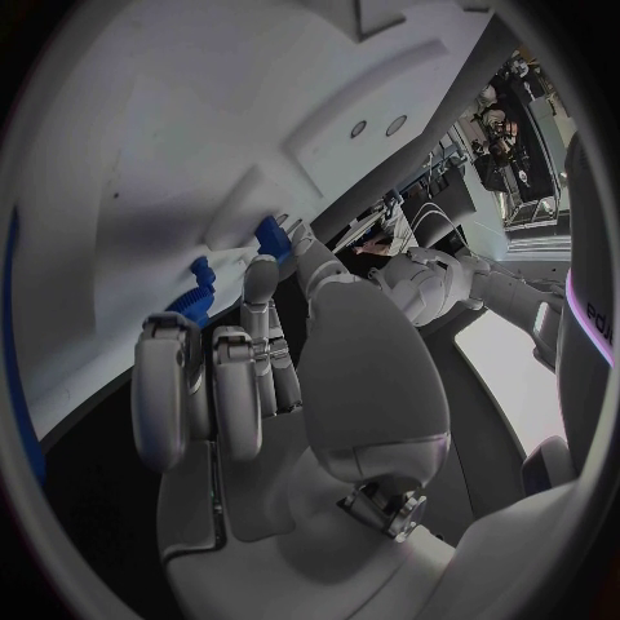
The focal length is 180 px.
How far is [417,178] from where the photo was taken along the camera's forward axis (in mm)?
1006

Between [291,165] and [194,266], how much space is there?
0.085m

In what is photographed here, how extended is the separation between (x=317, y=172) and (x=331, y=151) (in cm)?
1.7

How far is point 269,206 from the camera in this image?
4.35 inches

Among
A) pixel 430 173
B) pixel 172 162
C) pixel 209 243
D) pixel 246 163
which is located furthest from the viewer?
pixel 430 173

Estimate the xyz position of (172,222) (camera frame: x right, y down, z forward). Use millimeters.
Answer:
(-61, -32, 63)

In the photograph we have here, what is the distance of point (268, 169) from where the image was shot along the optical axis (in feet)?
0.274

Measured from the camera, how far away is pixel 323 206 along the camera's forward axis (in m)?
0.192

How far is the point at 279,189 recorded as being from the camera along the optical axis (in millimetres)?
100

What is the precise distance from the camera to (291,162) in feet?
0.293

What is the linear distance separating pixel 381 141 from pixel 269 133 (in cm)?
11.5

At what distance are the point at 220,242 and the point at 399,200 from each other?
4.417ft

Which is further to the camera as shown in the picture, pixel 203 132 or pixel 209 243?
pixel 209 243

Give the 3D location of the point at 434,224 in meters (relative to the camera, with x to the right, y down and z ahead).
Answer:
(0.965, -0.506, 1.028)

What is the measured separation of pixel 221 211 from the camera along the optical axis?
0.085 metres

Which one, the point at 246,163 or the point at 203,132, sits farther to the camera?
the point at 246,163

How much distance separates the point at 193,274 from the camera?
0.396 feet

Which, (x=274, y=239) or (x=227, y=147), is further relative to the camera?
(x=274, y=239)

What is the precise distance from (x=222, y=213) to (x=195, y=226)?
1.6 centimetres

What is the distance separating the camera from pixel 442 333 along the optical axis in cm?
205.7

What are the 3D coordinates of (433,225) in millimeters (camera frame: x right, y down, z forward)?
(957, -499, 1036)

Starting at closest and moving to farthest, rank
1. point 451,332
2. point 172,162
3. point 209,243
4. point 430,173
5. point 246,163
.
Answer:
point 172,162, point 246,163, point 209,243, point 430,173, point 451,332

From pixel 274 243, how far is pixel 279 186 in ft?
0.105
